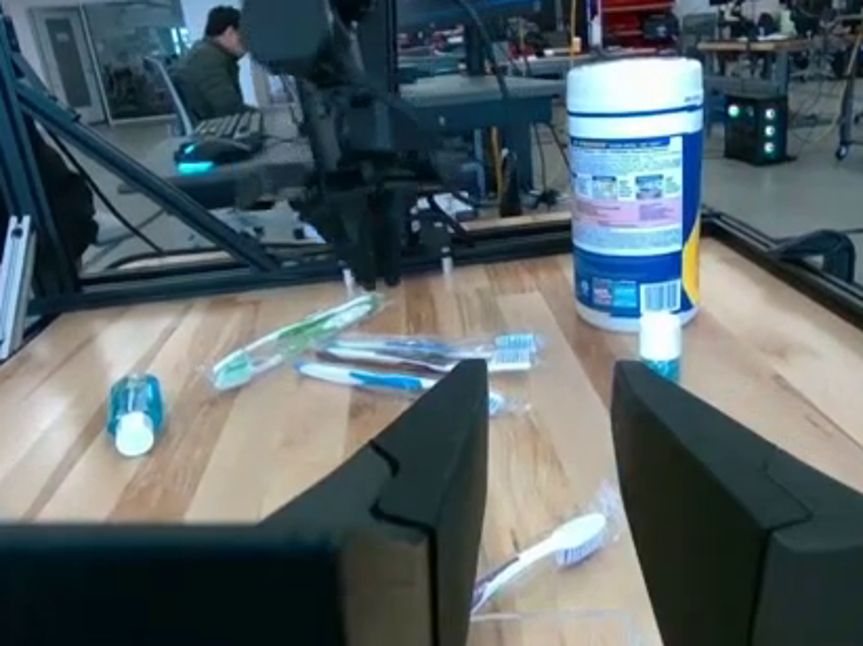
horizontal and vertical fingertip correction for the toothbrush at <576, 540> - Right 34 millimeters, then down 184 millimeters
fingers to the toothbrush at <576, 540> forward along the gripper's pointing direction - 169 millimeters
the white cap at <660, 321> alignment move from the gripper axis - Right 84 millimeters, then down 101 millimeters
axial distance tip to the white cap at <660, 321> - 243 millimeters
